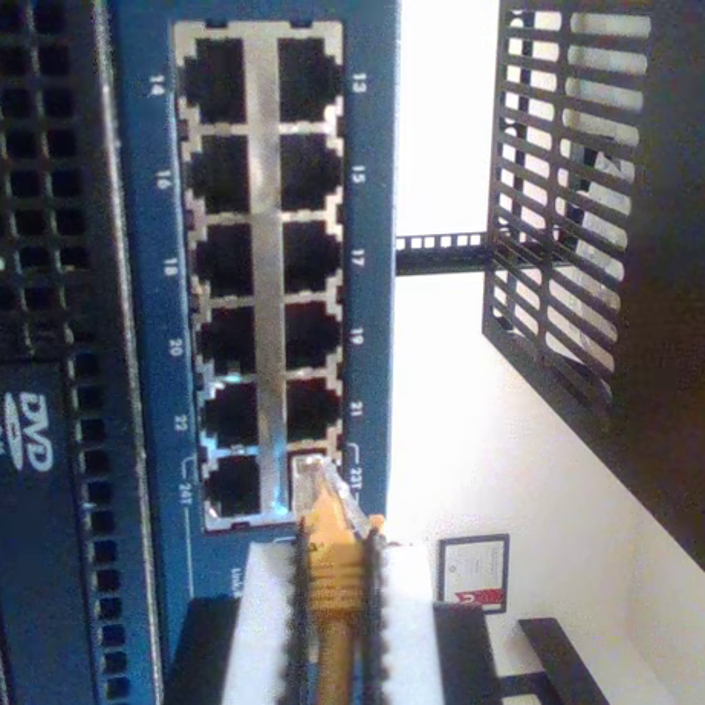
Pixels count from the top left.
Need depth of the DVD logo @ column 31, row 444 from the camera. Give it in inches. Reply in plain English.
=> Relative to the camera, the DVD logo @ column 31, row 444 sits at a depth of 5.9 inches.
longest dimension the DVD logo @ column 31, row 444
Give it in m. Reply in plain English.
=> End to end, the DVD logo @ column 31, row 444 spans about 0.013 meters.
